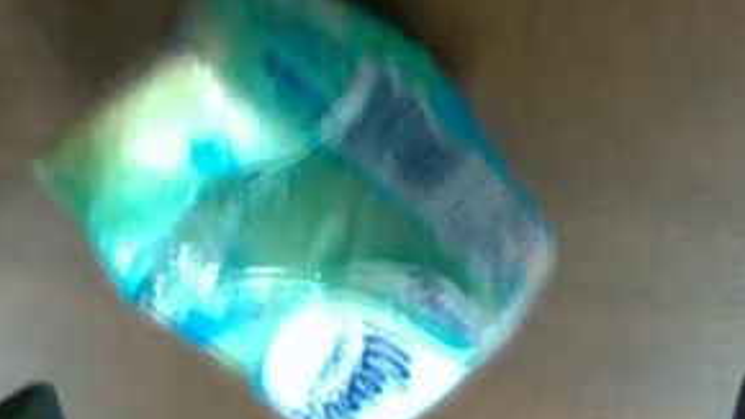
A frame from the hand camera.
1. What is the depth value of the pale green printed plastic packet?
10.8 cm
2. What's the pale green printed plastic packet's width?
5.8 cm
